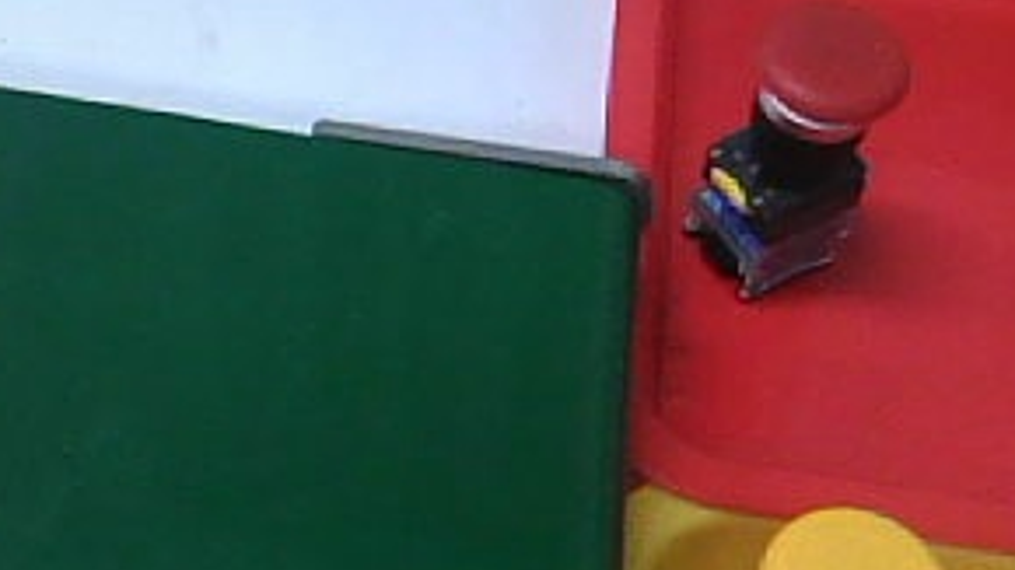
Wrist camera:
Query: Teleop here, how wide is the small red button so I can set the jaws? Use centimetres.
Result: 3.4
